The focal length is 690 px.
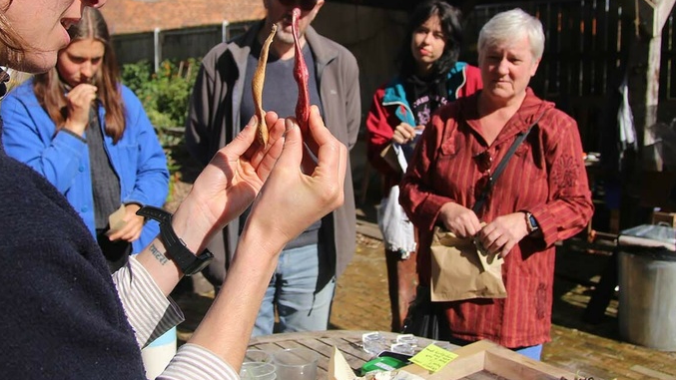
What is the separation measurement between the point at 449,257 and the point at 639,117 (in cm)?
339

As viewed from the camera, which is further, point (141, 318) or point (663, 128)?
point (663, 128)

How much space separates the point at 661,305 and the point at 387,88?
228cm

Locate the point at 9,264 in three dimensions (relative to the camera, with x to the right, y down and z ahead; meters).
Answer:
(-0.34, 0.08, 0.69)

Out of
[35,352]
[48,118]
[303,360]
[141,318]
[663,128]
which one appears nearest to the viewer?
[35,352]

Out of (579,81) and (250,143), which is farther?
(579,81)

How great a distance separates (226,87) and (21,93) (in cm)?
92

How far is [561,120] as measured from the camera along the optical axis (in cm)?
275

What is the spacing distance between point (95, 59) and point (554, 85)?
7.07 metres

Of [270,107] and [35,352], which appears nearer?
[35,352]

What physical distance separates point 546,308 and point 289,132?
6.17 ft

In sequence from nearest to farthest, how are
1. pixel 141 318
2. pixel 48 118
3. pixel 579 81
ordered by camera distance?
pixel 141 318
pixel 48 118
pixel 579 81

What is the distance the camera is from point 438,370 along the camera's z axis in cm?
196

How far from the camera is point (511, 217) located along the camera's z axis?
2595mm

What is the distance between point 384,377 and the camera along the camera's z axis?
5.62ft

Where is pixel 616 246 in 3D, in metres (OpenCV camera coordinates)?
(1.96, 0.39, 4.97)

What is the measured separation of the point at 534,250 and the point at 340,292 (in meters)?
3.21

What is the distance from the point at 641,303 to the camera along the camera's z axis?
4.61 m

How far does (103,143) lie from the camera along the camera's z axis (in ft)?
9.98

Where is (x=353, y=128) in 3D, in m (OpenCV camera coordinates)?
(0.08, -0.32, 3.57)

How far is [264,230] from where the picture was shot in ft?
3.36

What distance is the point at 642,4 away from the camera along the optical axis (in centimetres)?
511

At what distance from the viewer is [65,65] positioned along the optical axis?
2.91 meters
